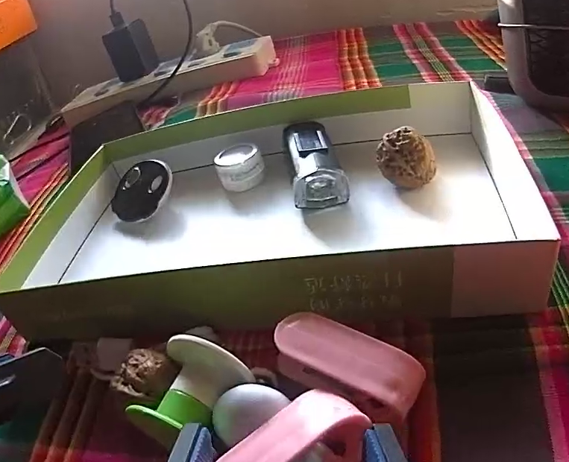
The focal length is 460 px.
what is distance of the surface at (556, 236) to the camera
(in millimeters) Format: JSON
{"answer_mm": 131}

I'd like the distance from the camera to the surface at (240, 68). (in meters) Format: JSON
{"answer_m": 0.446}

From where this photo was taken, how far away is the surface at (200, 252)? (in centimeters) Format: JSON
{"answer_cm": 22.7}

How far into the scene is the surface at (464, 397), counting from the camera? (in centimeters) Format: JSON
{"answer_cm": 13.3}

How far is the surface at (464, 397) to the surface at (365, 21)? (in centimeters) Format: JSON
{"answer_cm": 54.1}

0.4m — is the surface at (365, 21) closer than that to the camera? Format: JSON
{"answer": false}

